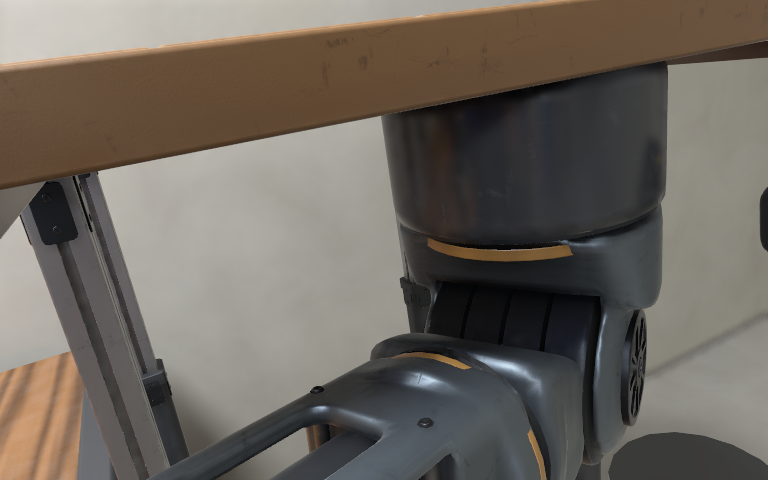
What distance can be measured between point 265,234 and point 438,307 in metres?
1.122

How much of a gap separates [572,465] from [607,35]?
197 millimetres

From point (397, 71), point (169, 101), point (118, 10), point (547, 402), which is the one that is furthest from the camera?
point (118, 10)

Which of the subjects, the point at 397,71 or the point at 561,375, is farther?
the point at 561,375

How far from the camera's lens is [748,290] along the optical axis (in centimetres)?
248.5

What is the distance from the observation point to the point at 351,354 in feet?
5.210

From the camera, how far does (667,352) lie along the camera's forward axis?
7.550 ft

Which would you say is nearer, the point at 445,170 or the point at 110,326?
the point at 445,170

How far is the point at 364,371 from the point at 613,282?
132 mm

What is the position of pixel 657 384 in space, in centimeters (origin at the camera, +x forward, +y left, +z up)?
(221.2, -112.4, -59.4)

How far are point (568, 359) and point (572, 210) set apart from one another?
7.8 cm

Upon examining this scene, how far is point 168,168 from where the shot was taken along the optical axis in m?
1.254

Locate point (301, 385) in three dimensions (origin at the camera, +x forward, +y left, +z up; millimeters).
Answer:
(1534, 235, -415)

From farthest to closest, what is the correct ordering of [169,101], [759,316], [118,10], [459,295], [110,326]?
[759,316], [118,10], [110,326], [459,295], [169,101]

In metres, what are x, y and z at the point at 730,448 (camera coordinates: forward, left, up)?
(1.371, -0.883, -0.531)

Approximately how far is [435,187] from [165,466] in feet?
1.221

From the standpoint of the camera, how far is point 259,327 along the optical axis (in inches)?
56.68

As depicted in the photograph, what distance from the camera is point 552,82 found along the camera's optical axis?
0.706 ft

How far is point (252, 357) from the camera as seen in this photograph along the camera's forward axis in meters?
1.449

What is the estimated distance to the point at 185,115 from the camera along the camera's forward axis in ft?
0.508

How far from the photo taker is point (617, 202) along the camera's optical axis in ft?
0.803

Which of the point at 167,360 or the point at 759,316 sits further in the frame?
the point at 759,316

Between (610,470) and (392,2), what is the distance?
52.24 inches
